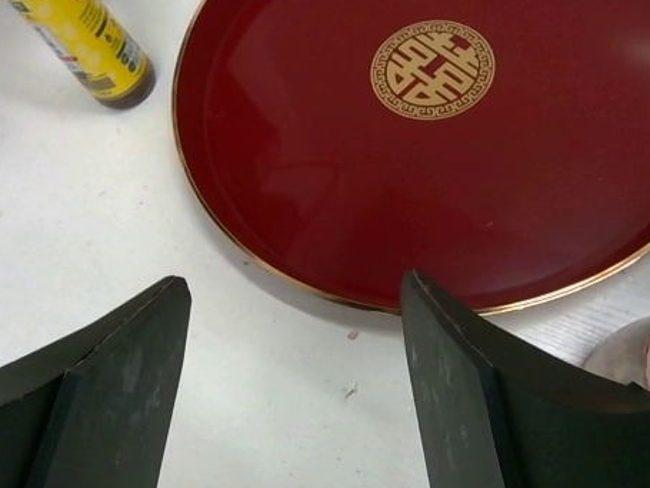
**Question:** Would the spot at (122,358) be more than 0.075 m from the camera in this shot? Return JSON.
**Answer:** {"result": true}

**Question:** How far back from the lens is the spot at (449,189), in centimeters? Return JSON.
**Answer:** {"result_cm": 28.9}

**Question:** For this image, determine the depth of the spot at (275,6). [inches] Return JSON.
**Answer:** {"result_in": 14.3}

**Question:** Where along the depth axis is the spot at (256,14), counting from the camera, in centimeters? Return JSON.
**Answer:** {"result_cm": 36.4}

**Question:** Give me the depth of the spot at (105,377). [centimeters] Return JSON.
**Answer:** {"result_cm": 9.1}

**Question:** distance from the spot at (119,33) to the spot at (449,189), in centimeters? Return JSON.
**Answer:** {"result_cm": 21.4}

